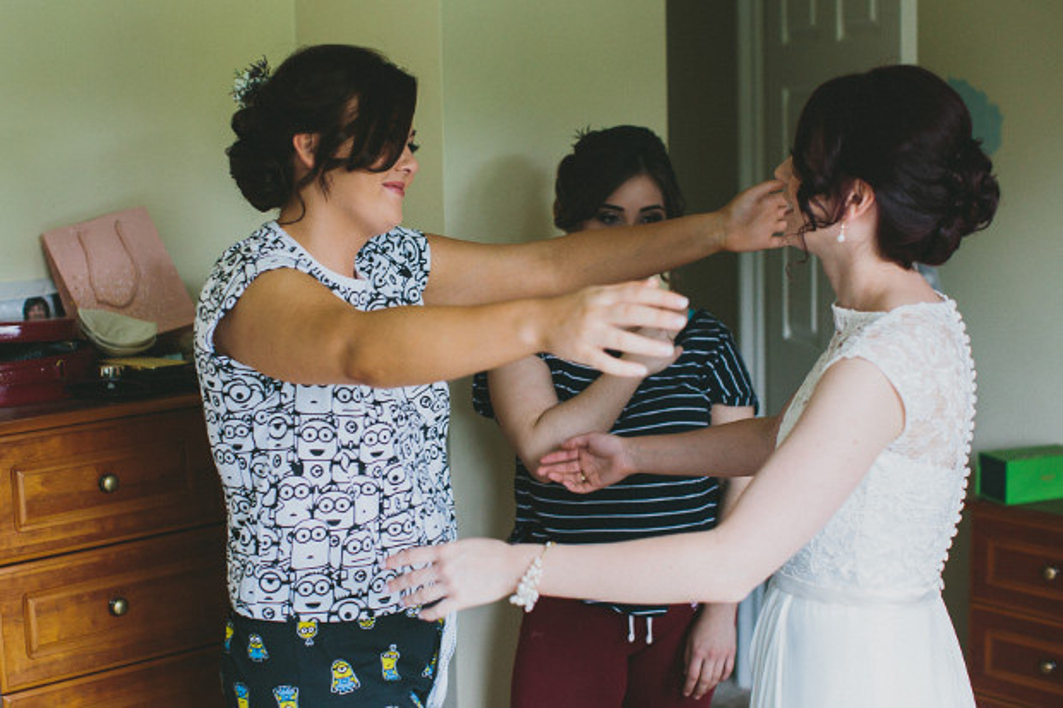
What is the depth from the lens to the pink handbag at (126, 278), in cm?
260.2
